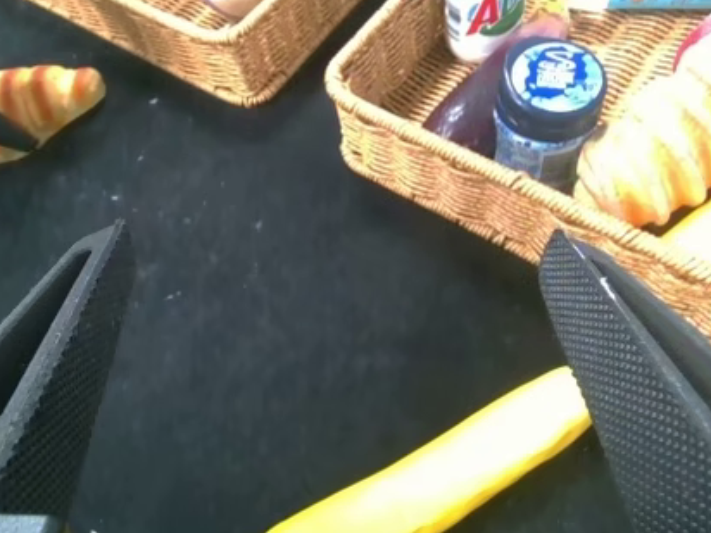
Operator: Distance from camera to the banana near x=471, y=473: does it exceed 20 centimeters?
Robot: yes
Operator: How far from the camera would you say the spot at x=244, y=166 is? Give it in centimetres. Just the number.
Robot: 39.9
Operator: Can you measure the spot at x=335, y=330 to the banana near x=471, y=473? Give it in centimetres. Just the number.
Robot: 11.4
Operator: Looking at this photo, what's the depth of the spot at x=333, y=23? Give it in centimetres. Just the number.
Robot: 44.4
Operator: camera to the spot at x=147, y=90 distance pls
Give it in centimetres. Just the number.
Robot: 44.8
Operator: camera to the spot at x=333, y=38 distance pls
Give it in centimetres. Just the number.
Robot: 44.4
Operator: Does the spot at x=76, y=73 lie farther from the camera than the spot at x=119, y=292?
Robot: yes
